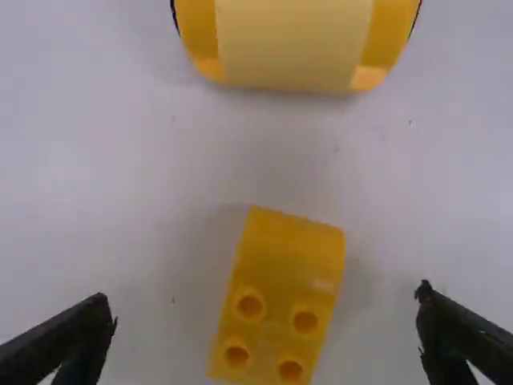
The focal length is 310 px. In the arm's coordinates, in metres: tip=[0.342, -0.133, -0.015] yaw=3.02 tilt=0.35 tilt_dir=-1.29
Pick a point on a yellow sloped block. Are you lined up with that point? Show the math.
Yellow sloped block: pixel (280, 297)
Going straight down, the gripper lands at: (265, 309)
Offset right in the image ≈ 0.006 m
Offset up in the image ≈ 0.009 m
Image right, in the arm's axes = (cos(yaw), sin(yaw)) = (cos(3.02), sin(3.02)) = (-0.993, 0.121)
Image up, in the arm's axes = (-sin(yaw), cos(yaw)) = (-0.121, -0.993)
Move = offset right × image right + offset up × image up = 0.006 × (-0.993, 0.121) + 0.009 × (-0.121, -0.993) = (-0.007, -0.008) m
Target = tip + move = (0.342, -0.133) + (-0.007, -0.008) = (0.335, -0.141) m
Distance to move = √((-0.007)² + (-0.008)²) = 0.011 m
Lined up (within 0.02 m)? 0.011 < 0.02, so yes
